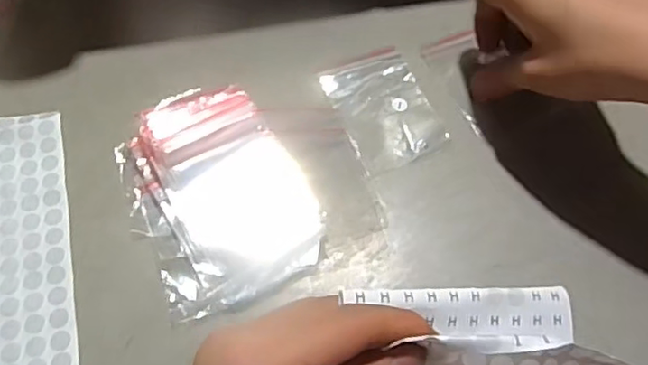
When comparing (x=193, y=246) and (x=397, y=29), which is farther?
(x=397, y=29)

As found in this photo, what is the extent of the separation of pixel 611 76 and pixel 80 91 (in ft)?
0.995

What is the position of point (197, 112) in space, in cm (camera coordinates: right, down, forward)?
(-7.3, -4.0, 34.8)

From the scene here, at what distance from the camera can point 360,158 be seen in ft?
1.193

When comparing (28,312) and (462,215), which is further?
(462,215)

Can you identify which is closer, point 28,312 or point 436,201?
point 28,312

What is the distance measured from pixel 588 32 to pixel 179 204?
0.231 m

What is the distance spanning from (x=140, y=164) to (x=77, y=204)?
0.041m

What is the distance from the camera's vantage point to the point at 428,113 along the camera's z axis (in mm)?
381

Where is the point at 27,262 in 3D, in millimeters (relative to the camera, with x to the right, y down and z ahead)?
(-160, 43, 326)

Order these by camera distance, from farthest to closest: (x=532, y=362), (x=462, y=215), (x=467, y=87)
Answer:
(x=467, y=87)
(x=462, y=215)
(x=532, y=362)

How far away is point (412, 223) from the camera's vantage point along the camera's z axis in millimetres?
349

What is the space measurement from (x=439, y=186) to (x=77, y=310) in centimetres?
21.2

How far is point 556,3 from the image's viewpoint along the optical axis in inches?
11.97

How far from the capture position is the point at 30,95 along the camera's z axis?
1.228 ft

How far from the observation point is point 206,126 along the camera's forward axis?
0.346 metres

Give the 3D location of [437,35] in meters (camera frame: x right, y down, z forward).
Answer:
(0.076, -0.099, 0.407)

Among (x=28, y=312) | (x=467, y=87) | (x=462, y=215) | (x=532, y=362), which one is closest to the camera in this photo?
(x=532, y=362)

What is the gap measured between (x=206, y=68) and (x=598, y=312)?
280 mm

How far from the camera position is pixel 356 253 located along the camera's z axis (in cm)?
33.6

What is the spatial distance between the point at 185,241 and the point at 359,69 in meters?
0.161

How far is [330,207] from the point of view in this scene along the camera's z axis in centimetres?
34.4

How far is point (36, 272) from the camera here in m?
0.323
